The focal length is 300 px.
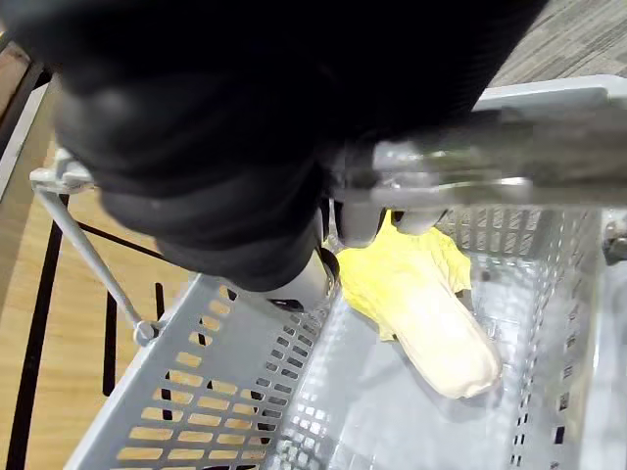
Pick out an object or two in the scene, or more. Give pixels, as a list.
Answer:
- yellow cabbage (431, 324)

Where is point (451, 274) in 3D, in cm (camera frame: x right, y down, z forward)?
(13.7, 2.6, 27.8)

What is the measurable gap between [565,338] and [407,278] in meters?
0.127

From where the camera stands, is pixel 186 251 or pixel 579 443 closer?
pixel 186 251

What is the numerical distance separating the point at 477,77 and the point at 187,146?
54 mm

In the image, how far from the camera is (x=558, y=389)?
0.495 feet

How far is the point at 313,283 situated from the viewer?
0.101 metres

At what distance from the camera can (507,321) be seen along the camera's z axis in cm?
27.6

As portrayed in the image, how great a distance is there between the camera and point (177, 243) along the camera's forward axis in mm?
67

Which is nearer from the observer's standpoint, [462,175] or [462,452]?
[462,175]

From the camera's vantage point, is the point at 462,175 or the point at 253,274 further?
the point at 253,274

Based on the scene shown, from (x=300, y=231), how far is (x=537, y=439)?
20.8cm

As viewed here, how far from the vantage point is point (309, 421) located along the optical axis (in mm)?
323

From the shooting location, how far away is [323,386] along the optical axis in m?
0.333

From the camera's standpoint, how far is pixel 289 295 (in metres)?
0.100

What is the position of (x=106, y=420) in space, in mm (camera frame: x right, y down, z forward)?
(-126, 110, 186)

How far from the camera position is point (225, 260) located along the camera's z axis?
2.94 inches

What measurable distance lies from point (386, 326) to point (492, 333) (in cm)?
9.6
